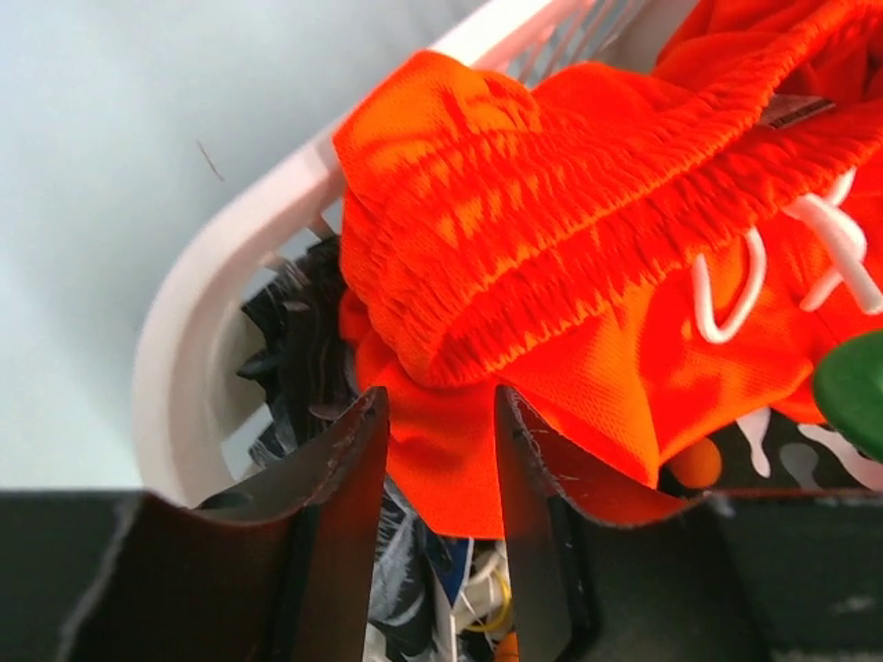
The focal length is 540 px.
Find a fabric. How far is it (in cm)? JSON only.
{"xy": [526, 228], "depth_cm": 14.0}
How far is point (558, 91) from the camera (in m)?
0.199
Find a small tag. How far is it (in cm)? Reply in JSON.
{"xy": [789, 109], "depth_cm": 19.3}
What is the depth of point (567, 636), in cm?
7.1
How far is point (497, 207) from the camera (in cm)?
14.4
